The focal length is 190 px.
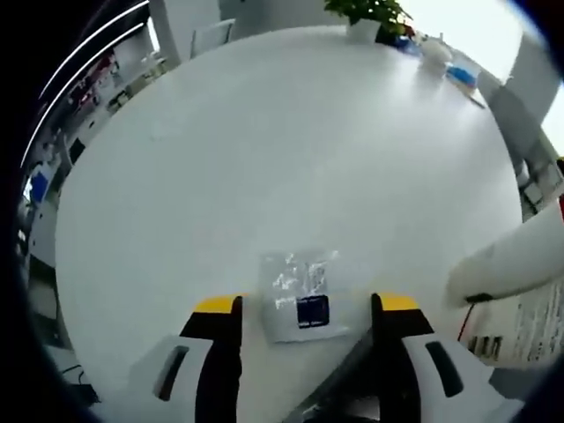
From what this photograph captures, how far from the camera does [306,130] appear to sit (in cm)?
19.1

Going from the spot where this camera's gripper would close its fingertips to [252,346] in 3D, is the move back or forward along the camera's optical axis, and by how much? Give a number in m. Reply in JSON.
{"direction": "back", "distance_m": 0.020}

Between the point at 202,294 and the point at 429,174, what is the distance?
0.804 ft

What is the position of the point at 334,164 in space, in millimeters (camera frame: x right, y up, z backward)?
(32, 50, -169)

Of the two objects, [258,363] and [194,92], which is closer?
[258,363]

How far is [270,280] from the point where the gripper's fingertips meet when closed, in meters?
0.019

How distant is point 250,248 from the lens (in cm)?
13.6

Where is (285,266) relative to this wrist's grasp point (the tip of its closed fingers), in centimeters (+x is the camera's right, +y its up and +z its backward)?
(-0.8, 1.5, -0.6)

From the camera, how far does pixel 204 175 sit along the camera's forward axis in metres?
0.168

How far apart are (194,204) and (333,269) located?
135mm

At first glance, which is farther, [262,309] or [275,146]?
[275,146]

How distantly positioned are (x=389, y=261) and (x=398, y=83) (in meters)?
0.371

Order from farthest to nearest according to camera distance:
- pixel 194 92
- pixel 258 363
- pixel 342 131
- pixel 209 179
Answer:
pixel 194 92, pixel 342 131, pixel 209 179, pixel 258 363

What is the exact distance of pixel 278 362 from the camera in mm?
100

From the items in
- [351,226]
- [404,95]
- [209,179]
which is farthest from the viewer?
[404,95]

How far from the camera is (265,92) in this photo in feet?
0.779

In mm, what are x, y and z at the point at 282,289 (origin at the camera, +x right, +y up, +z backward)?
(-12, -50, -123)

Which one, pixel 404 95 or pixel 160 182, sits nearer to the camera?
pixel 160 182

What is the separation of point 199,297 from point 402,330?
13.6 cm

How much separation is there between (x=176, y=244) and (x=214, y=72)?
43.1cm

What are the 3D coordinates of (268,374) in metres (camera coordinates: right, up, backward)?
(-0.022, -0.110, -0.095)

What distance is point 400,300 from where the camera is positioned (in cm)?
8.7

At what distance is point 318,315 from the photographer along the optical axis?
0.374 ft

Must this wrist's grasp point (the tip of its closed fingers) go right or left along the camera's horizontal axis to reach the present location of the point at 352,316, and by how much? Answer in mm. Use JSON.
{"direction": "right", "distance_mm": 38}

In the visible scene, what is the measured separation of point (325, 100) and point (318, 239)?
0.198 m

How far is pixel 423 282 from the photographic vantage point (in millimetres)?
119

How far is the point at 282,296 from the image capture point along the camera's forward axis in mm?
121
